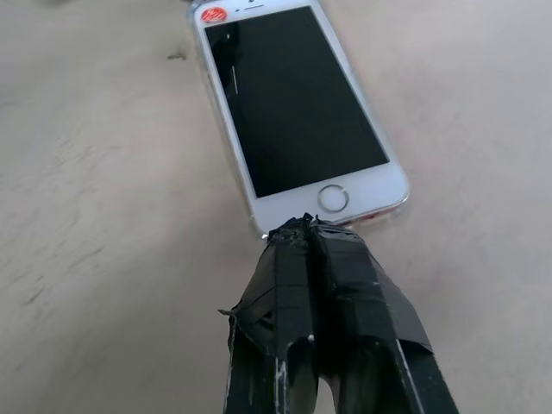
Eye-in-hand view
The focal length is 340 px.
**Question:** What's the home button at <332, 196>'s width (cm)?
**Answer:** To fit around the home button at <332, 196>, the fingers should spread 1 cm.

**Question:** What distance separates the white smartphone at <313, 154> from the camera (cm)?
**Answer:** The depth of the white smartphone at <313, 154> is 13 cm.

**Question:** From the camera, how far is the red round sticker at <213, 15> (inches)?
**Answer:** The distance from the camera to the red round sticker at <213, 15> is 6 in.

